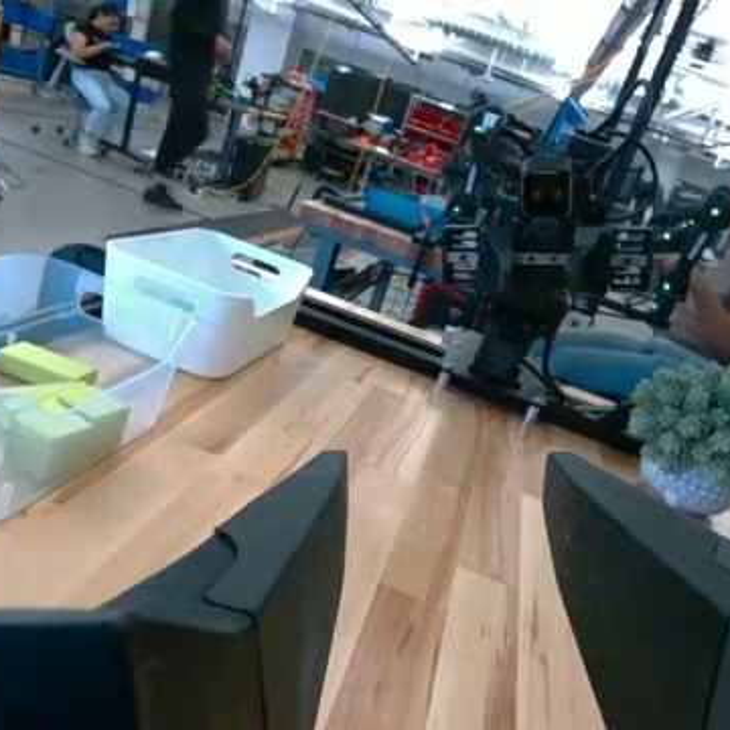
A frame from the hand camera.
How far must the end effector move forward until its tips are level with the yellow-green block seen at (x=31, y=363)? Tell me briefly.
Estimated 327mm.

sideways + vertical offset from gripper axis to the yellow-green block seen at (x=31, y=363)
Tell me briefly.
It's 263mm left and 94mm down.

